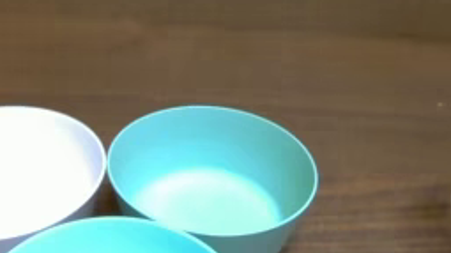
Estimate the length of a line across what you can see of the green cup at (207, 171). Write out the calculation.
Real size ≈ 11.8 cm
Edge pixels: (124, 128), (296, 219)
Size in the image = √((296 − 124)² + (219 − 128)²) = 195 px
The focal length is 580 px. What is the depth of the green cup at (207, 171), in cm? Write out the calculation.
Distance = focal length × real size ÷ size in the image = 580 × 11.8 ÷ 195 = 35.1 cm
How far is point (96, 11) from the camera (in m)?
0.622
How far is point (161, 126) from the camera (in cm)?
37.2
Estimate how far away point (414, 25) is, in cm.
60.6
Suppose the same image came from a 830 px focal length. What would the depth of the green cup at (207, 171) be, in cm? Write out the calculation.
Distance = focal length × real size ÷ size in the image = 830 × 11.8 ÷ 195 = 50.2 cm
